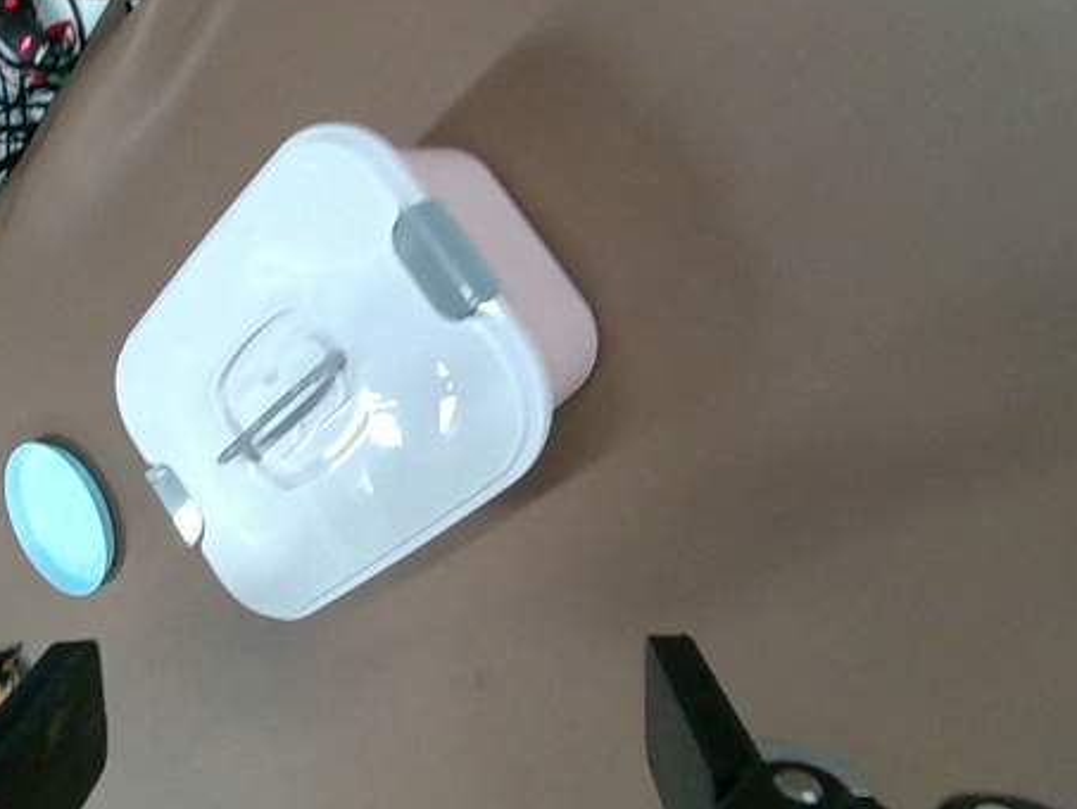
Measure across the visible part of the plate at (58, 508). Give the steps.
Actual span ≈ 17.9 cm
Opposite edges: (24, 444), (96, 588)
Apparent span = sqrt((96 - 24)^2 + (588 - 444)^2) = 161 px
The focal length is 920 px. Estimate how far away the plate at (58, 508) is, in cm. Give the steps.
Depth = focal length * actual span / apparent span = 920 * 17.9 / 161 = 102.3 cm
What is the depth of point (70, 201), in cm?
89.9
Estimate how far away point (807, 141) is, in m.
0.521
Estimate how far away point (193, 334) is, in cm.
61.6
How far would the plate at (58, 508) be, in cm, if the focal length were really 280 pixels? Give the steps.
Depth = focal length * actual span / apparent span = 280 * 17.9 / 161 = 31.1 cm
